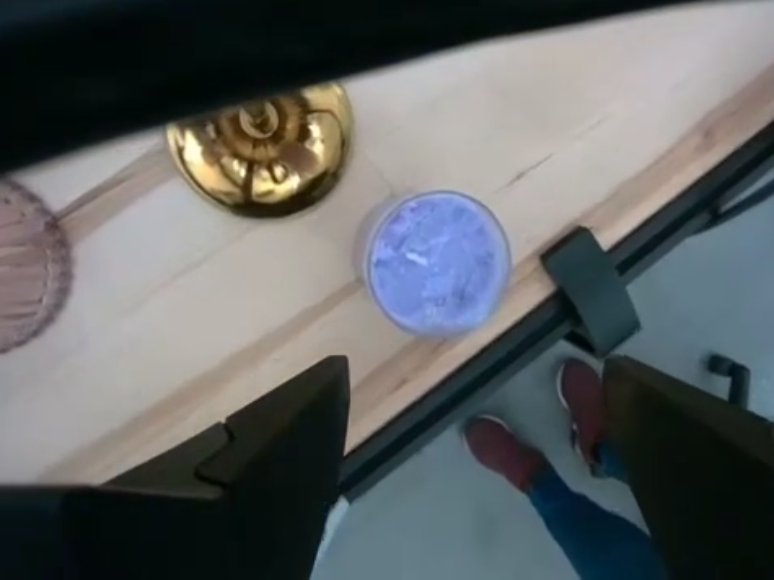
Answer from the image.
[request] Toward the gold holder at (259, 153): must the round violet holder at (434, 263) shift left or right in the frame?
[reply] left
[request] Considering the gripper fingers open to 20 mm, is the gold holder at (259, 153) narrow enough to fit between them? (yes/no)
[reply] no
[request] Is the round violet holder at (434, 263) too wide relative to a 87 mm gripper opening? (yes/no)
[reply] no
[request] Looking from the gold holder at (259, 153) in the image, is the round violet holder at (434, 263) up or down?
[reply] down
